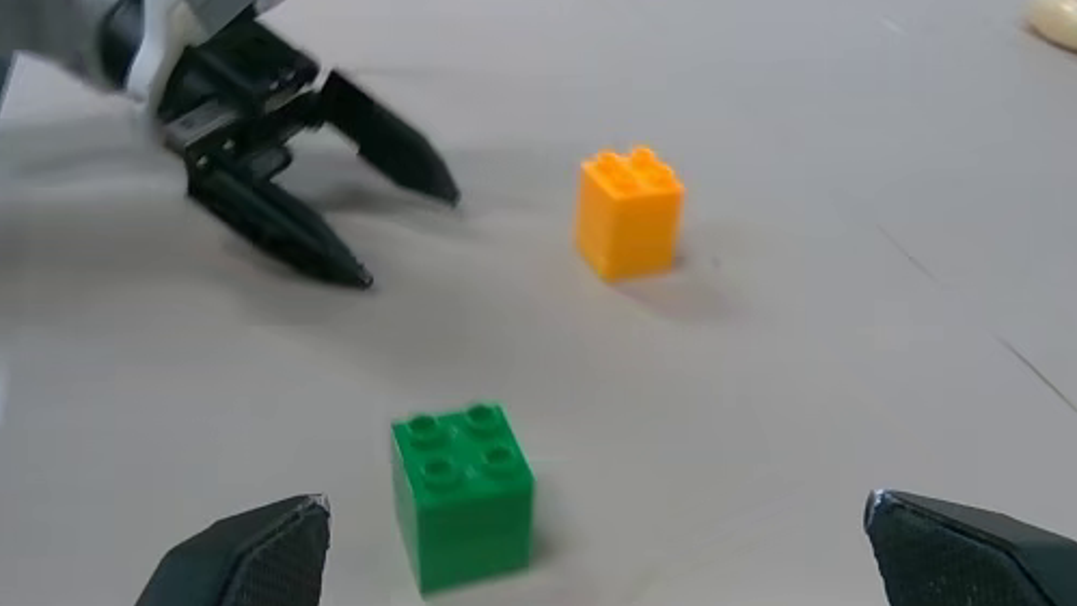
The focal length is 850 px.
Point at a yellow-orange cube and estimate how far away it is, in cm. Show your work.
Pixel: (631, 193)
Opposite edges: (630, 154), (630, 277)
Apparent span = 277 − 154 = 123 px
Physical span ≈ 4.9 cm
Distance from the camera = focal length × physical span / apparent span = 850 × 4.9 / 123 = 33.9 cm
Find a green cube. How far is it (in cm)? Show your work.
Pixel: (465, 477)
Opposite edges: (444, 415), (485, 576)
Apparent span = √((485 − 444)² + (576 − 415)²) = 166 px
Physical span ≈ 4.6 cm
Distance from the camera = focal length × physical span / apparent span = 850 × 4.6 / 166 = 23.6 cm
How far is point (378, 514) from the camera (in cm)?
25.2
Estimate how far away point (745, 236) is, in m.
0.366
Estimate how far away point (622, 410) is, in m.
0.285
